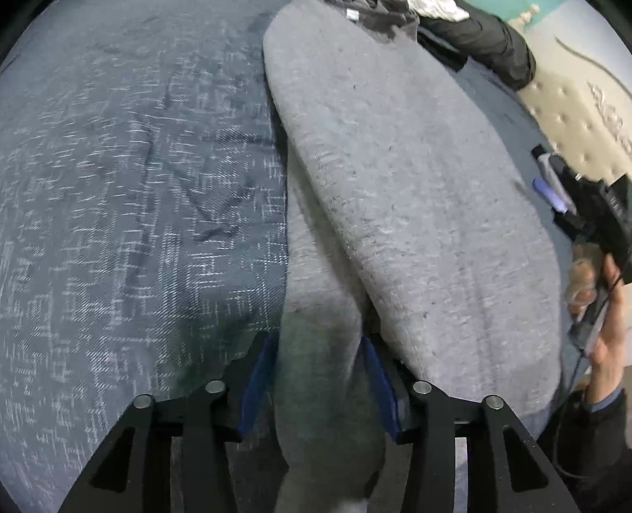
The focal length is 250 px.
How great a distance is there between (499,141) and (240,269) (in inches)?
14.67

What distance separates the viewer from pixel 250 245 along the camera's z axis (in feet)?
0.48

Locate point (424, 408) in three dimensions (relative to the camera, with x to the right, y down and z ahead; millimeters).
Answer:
(33, 46, 62)

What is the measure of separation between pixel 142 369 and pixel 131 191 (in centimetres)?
10.4

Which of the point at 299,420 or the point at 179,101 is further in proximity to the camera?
the point at 179,101

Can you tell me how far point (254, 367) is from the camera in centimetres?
8.0

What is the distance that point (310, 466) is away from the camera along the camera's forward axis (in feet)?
0.31

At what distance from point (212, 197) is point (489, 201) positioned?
251mm

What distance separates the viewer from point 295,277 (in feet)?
0.45

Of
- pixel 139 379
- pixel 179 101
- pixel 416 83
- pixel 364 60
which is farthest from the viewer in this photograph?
pixel 416 83

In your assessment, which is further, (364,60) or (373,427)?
(364,60)

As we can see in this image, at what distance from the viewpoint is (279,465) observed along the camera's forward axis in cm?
9.2

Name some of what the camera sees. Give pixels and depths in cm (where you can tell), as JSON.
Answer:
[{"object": "sweater", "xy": [400, 175]}, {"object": "blanket", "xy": [111, 195], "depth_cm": 11.5}]

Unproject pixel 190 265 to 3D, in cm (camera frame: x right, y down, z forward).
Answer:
(-7.0, 0.4, 12.9)

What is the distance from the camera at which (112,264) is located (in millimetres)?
108

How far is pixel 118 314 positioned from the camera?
0.332ft

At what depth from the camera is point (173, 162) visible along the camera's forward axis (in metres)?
0.14

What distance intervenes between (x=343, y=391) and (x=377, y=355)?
33 mm
